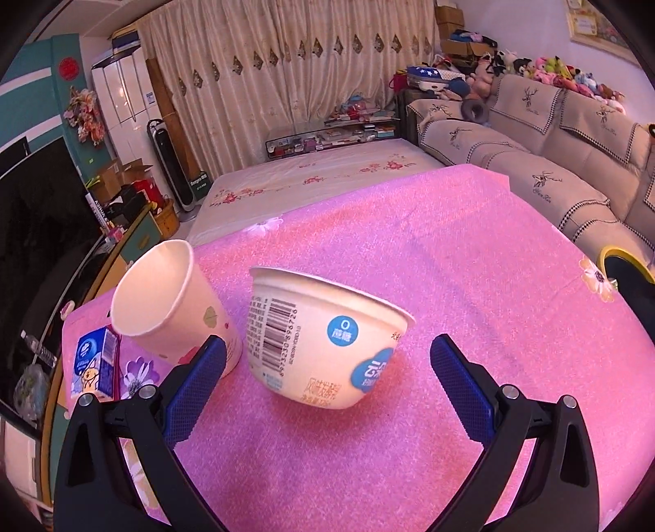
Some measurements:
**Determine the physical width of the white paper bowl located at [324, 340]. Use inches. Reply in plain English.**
From the image, the width of the white paper bowl located at [324, 340] is estimated at 2.7 inches.

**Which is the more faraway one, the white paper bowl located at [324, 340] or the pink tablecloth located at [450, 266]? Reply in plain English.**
When the white paper bowl located at [324, 340] and the pink tablecloth located at [450, 266] are compared by camera distance, the farther is the pink tablecloth.

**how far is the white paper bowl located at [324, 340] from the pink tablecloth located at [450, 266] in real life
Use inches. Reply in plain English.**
From the pink tablecloth located at [450, 266] to the white paper bowl located at [324, 340] it is 6.2 inches.

